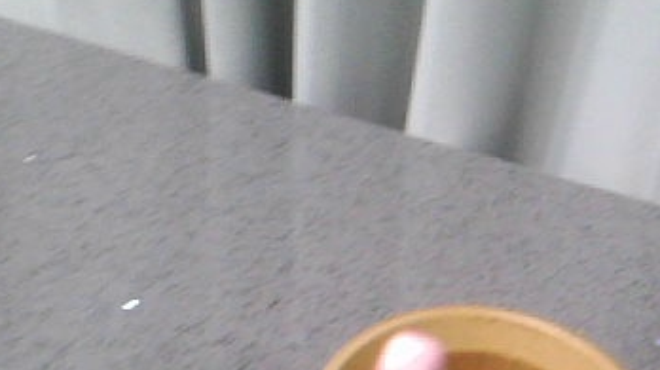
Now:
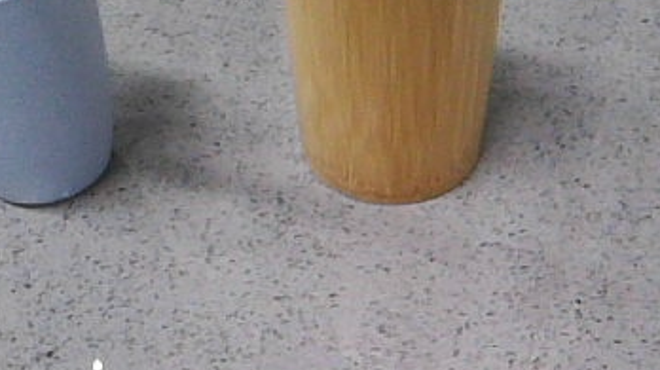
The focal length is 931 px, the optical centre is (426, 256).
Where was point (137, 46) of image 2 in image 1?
out of view
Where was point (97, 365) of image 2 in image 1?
out of view
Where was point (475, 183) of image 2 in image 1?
out of view
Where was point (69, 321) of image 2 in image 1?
out of view
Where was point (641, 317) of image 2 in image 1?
out of view
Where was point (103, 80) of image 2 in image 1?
out of view
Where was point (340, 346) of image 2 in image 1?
out of view
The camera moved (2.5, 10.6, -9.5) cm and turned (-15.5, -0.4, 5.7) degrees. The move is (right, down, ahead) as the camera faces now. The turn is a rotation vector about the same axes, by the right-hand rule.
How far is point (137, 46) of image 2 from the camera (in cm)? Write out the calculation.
Same point in image 1: out of view, so can't triangulate
Estimated depth ~ 44.8 cm
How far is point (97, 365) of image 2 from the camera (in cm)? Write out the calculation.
Same point in image 1: out of view, so can't triangulate
Estimated depth ~ 33.6 cm
